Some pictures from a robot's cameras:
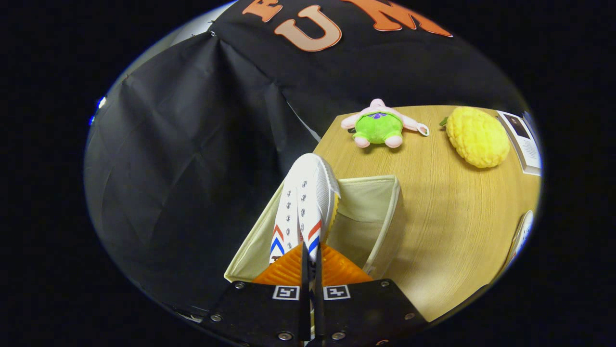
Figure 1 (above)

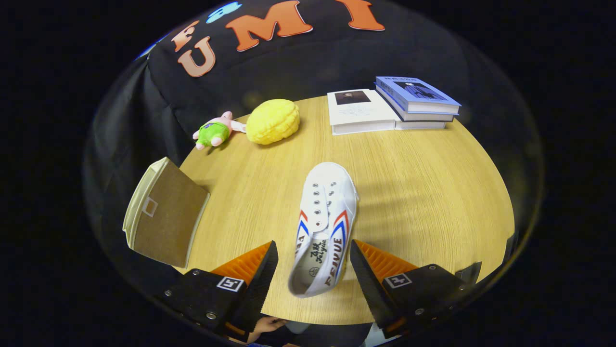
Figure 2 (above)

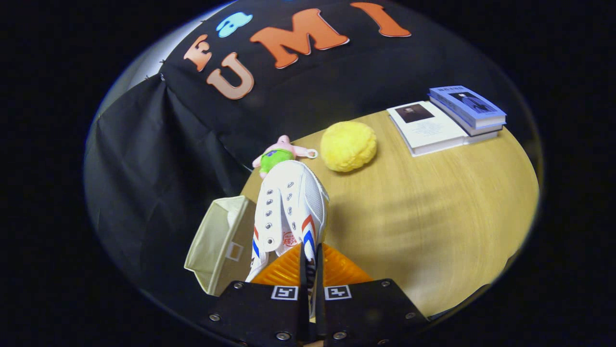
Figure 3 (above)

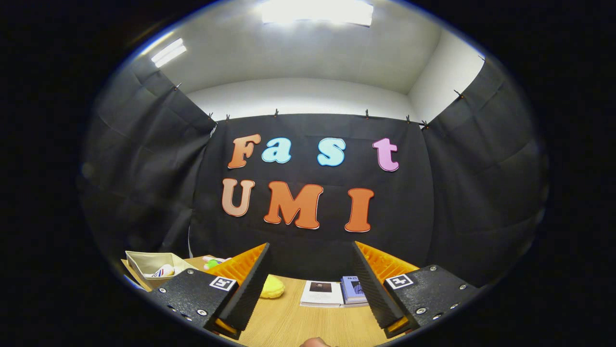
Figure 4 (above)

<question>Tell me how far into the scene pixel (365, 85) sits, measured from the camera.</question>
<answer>2.273 m</answer>
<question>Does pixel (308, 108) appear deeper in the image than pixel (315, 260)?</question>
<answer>yes</answer>
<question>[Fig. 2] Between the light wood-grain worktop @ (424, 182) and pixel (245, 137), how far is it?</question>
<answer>0.557 m</answer>
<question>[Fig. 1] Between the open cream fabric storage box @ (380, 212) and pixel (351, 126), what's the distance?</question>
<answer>0.328 m</answer>
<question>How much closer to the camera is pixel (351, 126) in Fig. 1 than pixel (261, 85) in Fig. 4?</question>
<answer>1.798 m</answer>
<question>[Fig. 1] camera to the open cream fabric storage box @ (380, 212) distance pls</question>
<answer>0.239 m</answer>
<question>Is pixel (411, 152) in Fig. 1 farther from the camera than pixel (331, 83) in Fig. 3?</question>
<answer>no</answer>
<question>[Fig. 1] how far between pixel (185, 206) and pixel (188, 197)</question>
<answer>0.059 m</answer>
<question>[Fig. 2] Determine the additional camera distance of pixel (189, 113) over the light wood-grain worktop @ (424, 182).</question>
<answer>0.499 m</answer>
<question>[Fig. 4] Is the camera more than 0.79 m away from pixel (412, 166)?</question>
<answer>yes</answer>
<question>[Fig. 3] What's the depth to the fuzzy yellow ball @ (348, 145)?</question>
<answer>0.368 m</answer>
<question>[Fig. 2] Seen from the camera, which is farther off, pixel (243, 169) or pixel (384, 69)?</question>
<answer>pixel (384, 69)</answer>
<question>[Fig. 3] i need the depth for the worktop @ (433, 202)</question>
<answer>0.247 m</answer>
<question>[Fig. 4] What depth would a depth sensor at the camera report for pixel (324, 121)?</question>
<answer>1.266 m</answer>
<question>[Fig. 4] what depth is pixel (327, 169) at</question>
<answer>1.084 m</answer>
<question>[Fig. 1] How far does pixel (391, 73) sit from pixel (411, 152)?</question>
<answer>0.431 m</answer>
